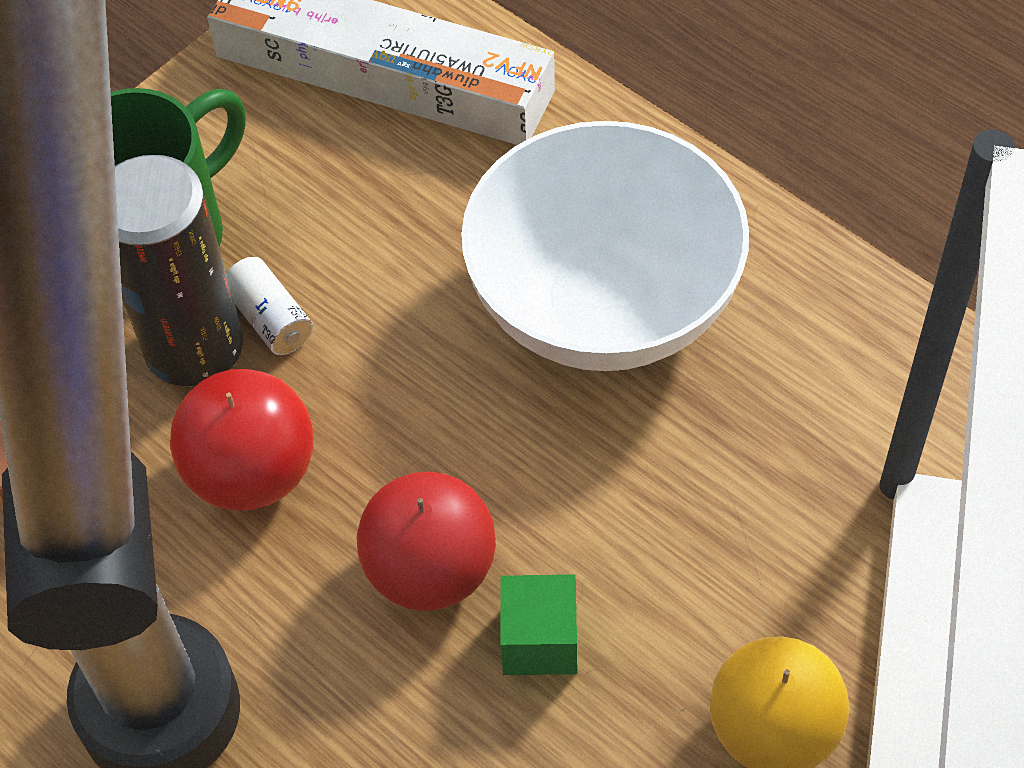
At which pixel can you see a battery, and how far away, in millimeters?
[268, 306], 985 millimeters

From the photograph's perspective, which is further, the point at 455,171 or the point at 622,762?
the point at 455,171

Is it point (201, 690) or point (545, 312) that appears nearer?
point (201, 690)

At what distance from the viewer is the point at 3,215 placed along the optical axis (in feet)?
1.773

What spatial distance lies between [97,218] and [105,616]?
22.8 centimetres

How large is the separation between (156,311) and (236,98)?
151 mm

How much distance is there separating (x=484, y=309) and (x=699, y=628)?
21.4 centimetres

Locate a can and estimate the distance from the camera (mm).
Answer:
[174,272], 902 mm

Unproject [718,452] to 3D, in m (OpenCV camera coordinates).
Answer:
(0.105, 0.035, 0.960)

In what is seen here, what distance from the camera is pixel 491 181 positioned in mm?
986

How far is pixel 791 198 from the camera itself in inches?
41.06

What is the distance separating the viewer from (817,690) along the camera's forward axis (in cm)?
83.2

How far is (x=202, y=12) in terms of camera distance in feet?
7.721

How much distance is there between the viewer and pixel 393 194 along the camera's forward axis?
1.053m

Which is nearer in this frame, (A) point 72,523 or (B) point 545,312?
(A) point 72,523

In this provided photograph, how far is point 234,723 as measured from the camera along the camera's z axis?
2.891 ft

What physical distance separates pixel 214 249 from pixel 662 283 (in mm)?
242

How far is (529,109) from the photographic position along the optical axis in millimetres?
1048

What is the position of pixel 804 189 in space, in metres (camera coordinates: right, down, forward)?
(0.337, -0.224, 2.178)
